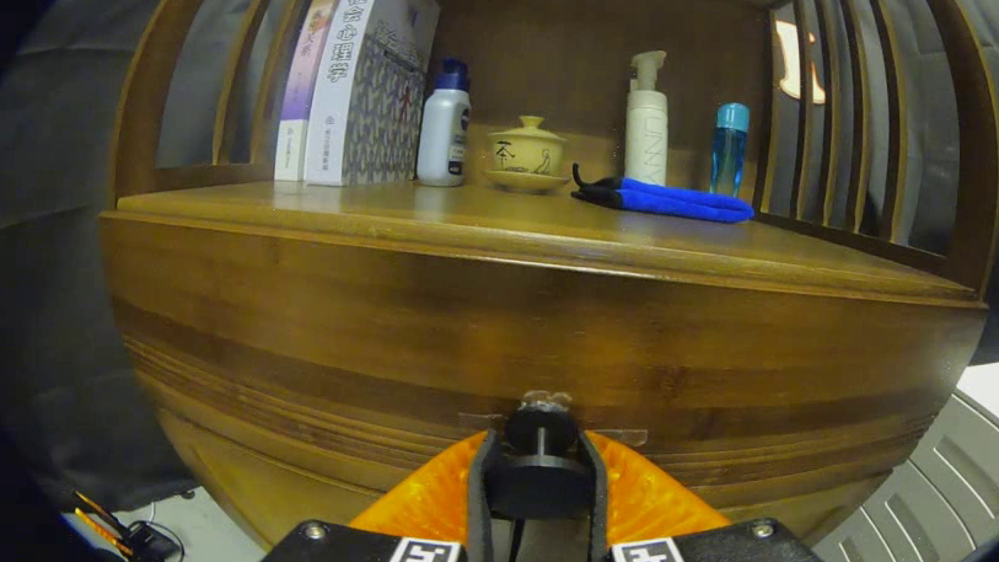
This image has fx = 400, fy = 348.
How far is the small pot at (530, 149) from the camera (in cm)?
36.7
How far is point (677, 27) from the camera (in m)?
0.41
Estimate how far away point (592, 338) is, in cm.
13.7
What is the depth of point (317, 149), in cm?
26.2
